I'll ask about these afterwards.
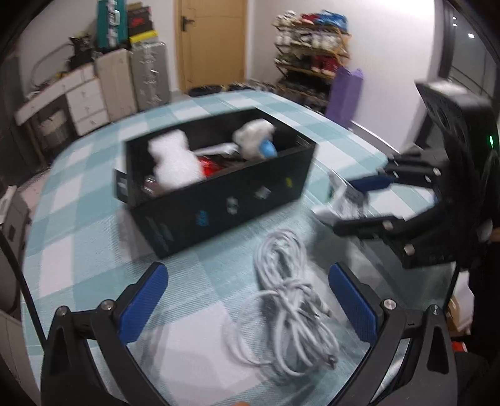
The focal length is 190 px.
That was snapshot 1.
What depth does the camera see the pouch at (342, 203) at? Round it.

7 in

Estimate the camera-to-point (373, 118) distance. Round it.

48 in

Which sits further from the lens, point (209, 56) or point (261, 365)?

point (209, 56)

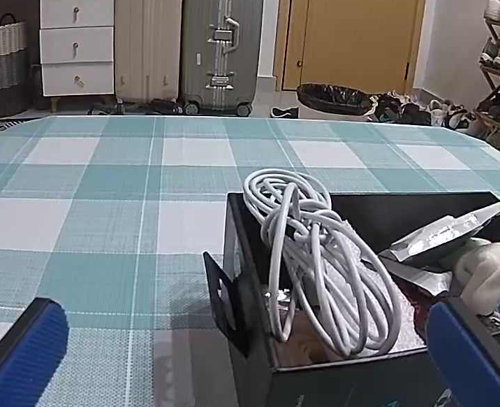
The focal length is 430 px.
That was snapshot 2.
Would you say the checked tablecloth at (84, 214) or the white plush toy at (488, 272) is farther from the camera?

the checked tablecloth

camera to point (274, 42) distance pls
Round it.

92 in

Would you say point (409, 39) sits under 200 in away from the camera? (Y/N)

Y

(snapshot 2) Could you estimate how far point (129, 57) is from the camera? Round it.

74 in

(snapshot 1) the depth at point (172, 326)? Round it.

5 in

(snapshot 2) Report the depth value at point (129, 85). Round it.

77 in

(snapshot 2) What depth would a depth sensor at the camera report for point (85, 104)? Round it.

78 in

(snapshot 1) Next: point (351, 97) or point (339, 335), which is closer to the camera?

point (339, 335)

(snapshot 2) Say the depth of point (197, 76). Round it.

77 in

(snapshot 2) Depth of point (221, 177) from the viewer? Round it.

17 in

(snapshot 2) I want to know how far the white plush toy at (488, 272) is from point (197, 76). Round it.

75 in

